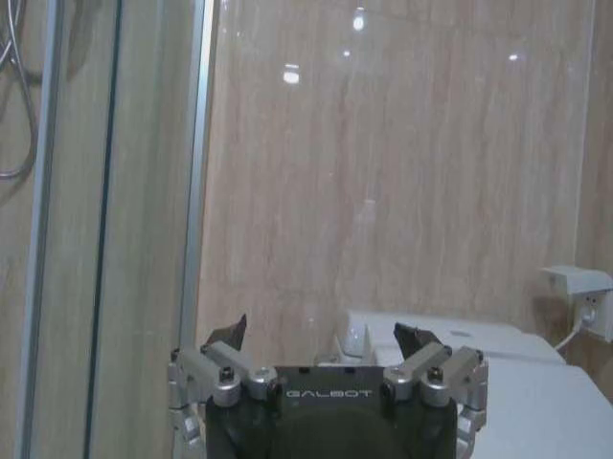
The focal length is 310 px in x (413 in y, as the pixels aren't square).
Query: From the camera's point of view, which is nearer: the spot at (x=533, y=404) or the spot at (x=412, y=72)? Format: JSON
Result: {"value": "spot at (x=533, y=404)"}
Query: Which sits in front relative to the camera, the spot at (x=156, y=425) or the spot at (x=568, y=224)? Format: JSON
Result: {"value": "spot at (x=156, y=425)"}
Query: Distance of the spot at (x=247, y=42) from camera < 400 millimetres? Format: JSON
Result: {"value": false}
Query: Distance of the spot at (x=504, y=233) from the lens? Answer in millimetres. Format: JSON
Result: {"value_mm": 835}
